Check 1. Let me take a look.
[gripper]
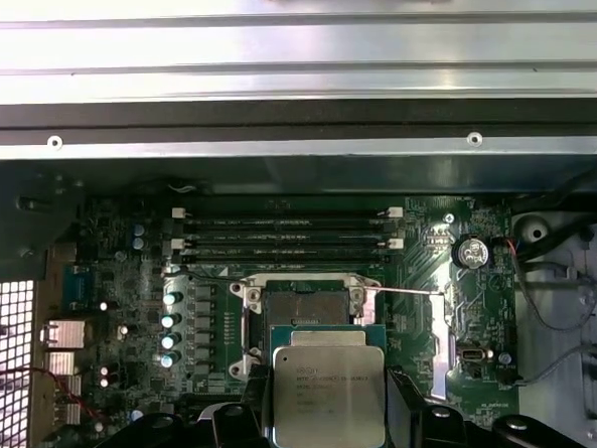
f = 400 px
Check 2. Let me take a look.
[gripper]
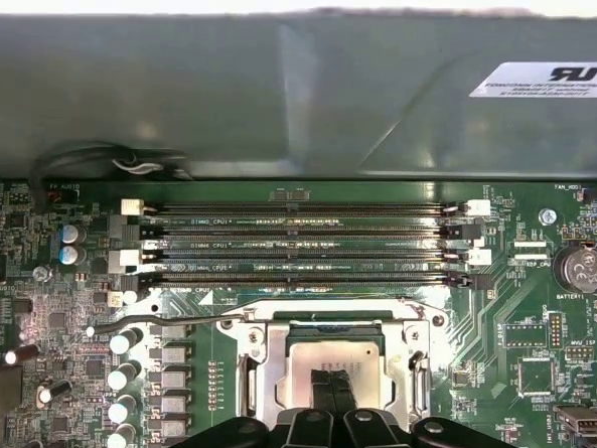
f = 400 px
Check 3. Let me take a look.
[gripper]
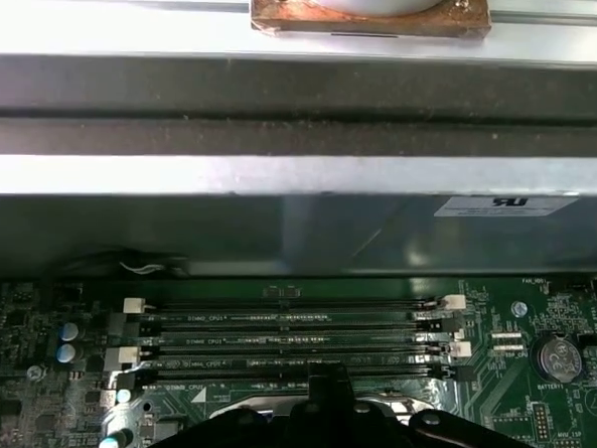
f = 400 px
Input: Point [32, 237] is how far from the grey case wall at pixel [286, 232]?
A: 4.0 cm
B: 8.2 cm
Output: B
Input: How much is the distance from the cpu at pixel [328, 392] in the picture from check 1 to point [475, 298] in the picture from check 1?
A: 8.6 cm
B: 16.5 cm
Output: B
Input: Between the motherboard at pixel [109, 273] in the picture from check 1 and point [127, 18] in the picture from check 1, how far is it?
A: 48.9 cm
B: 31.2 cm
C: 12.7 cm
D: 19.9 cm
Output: D
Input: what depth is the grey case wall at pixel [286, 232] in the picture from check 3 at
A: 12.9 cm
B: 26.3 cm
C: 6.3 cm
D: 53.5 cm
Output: A
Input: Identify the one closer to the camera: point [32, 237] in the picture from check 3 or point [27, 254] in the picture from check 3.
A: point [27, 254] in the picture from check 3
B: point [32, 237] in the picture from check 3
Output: B
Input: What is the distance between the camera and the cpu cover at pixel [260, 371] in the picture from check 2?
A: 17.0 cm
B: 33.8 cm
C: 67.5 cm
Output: A
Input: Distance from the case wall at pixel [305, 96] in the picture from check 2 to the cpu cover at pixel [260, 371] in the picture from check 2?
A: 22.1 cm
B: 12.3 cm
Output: B
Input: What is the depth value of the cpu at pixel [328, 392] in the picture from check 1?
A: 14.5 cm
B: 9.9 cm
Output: A
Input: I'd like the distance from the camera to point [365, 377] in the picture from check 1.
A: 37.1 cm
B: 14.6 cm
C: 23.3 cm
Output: B
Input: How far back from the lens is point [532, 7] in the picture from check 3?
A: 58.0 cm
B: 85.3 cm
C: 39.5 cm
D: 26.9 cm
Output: D
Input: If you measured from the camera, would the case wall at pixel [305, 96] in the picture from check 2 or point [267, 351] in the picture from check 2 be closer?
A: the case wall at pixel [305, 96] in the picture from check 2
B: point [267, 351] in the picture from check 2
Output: A
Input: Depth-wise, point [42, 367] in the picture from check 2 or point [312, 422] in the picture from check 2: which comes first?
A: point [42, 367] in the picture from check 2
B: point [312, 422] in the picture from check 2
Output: B
